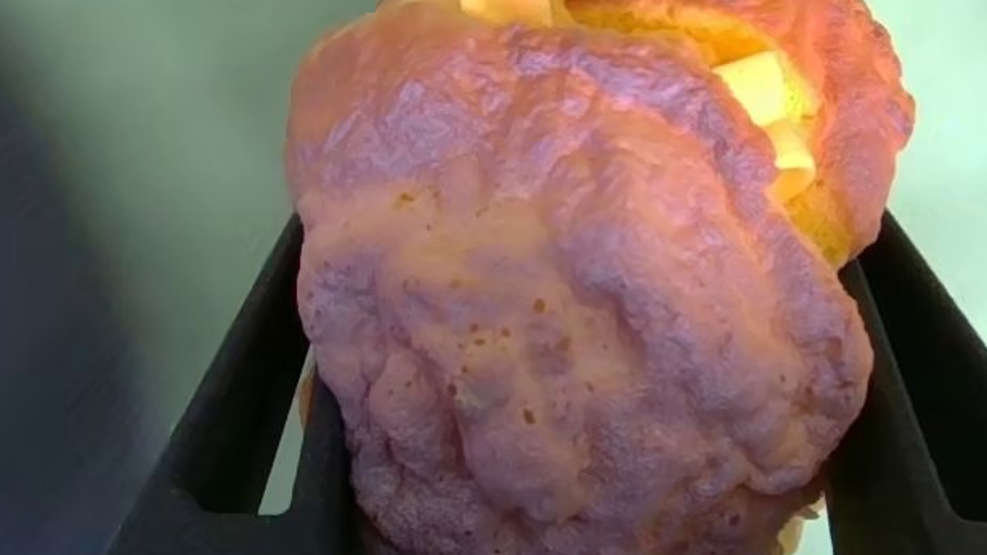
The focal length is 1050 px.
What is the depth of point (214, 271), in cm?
16.3
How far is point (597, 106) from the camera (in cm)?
8.9
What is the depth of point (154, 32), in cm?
15.3
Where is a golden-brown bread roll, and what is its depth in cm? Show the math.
Pixel: (576, 295)
Edges: (306, 237), (863, 329)
Size in pixels = sqrt((863 - 306)^2 + (329 - 237)^2) = 565 px
Real size ≈ 5.0 cm
Distance from the camera = focal length * real size / size in pixels = 1050 * 5.0 / 565 = 9.3 cm
